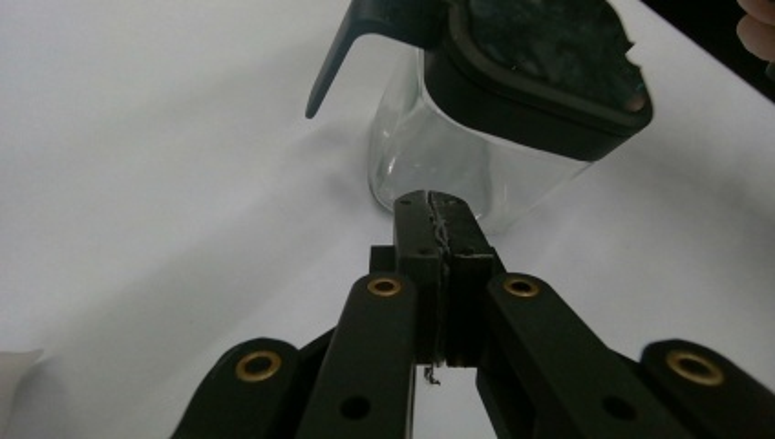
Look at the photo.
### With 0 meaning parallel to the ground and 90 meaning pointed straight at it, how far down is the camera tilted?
57 deg

